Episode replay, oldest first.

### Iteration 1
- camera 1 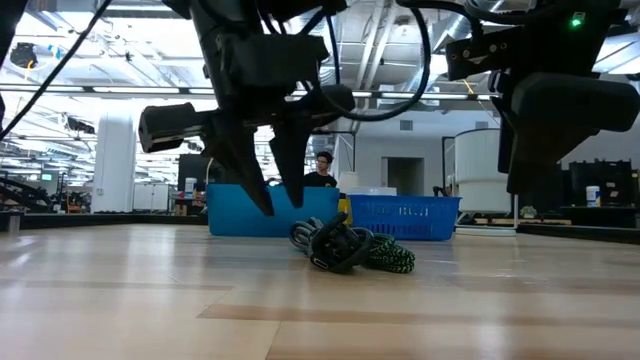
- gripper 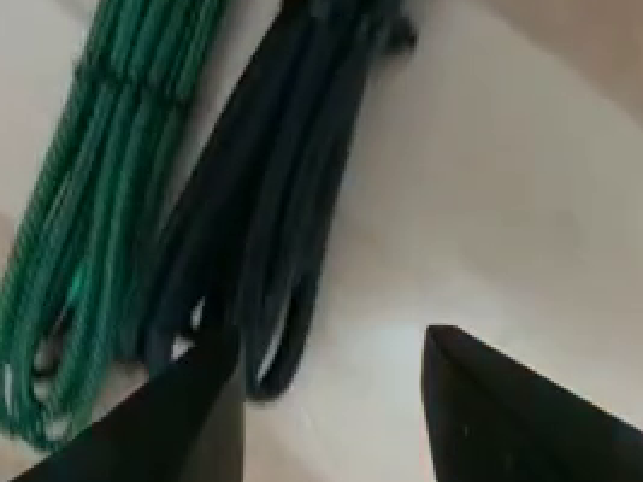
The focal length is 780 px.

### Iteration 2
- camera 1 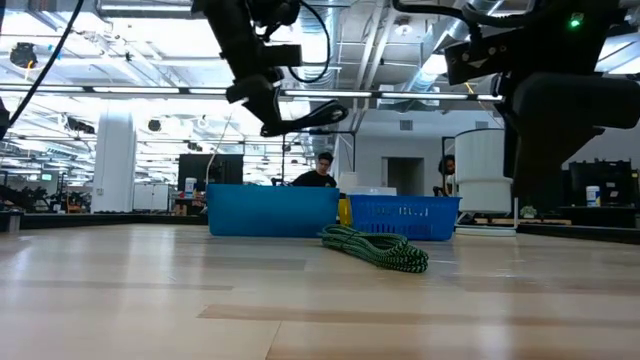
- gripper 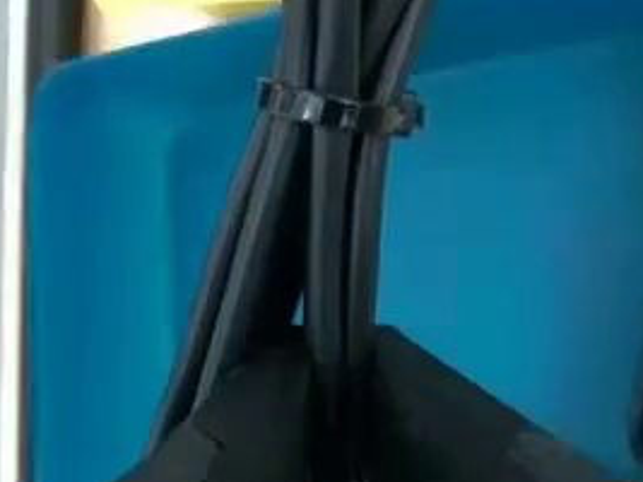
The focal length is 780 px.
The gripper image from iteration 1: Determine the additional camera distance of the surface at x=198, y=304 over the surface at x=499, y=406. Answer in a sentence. I'd say 6.1 cm.
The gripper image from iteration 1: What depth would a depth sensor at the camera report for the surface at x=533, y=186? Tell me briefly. Looks like 13.0 cm.

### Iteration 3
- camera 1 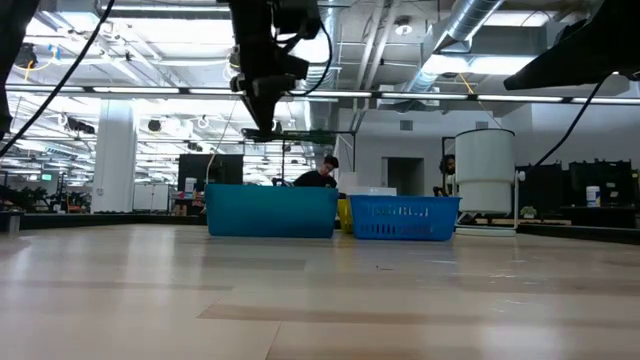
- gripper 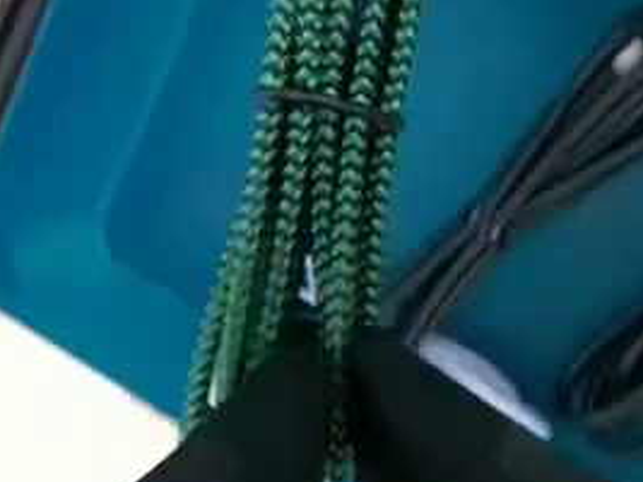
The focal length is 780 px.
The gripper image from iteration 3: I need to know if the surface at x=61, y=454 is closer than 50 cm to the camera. Yes.
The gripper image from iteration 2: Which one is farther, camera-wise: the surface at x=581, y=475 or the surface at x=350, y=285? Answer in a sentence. That would be the surface at x=350, y=285.
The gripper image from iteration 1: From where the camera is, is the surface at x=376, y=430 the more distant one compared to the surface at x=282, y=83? Yes.
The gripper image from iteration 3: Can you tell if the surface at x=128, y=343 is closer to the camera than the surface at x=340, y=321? No.
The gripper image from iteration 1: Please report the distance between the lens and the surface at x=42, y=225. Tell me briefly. Roughly 14.4 cm from the viewpoint.
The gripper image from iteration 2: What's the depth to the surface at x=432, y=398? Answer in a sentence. I'd say 8.2 cm.
